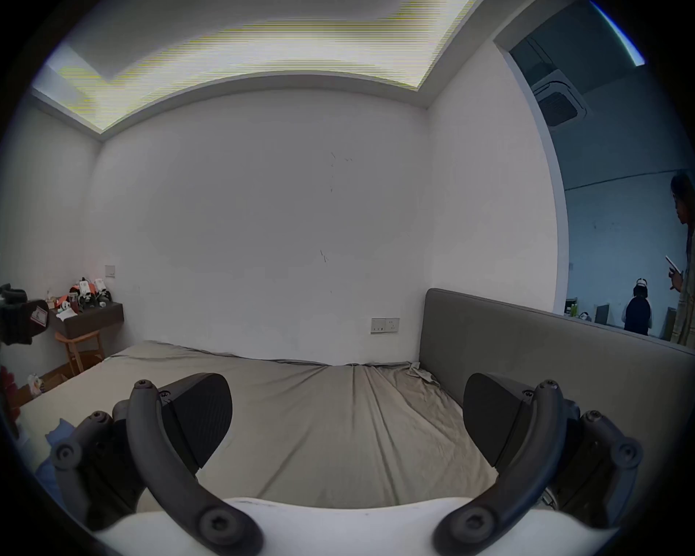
How far is point (180, 342) from where the picture was taken?
Answer: 1.075 meters.
what is distance of point (456, 189) to the camera
Answer: 0.995 meters.
I need to know which of point (237, 420) and point (311, 107) is farther from the camera.
Answer: Point (311, 107).
